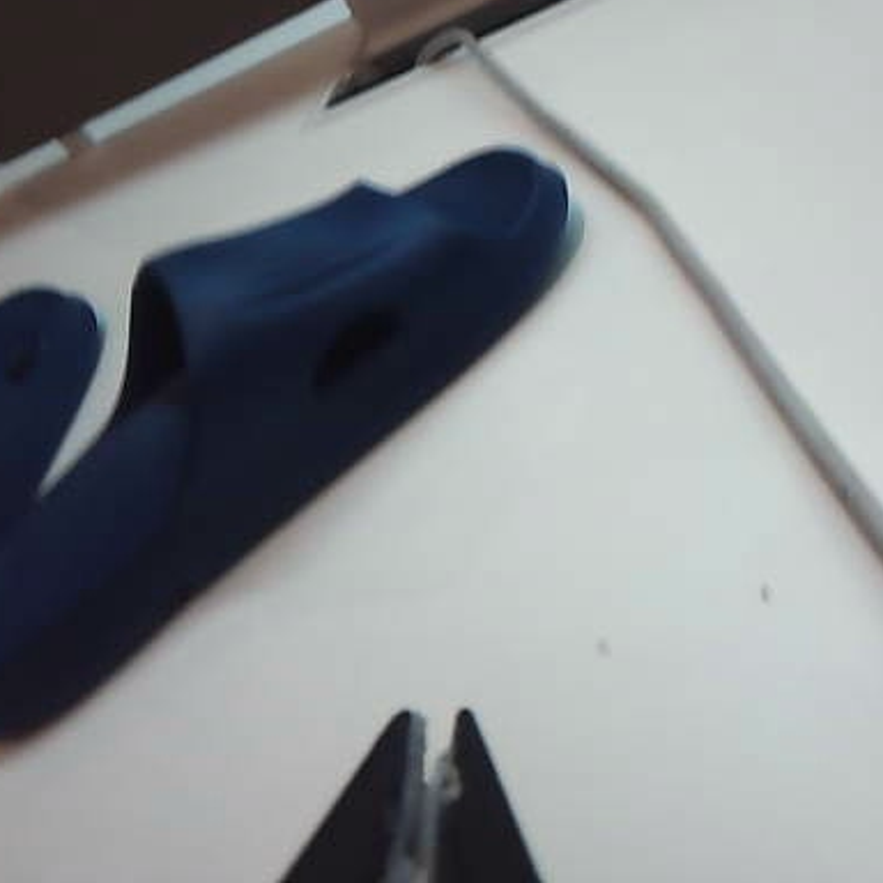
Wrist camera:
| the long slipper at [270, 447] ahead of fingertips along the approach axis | 209 millimeters |
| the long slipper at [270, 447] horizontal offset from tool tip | left by 82 millimeters |
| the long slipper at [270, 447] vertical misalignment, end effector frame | down by 132 millimeters |
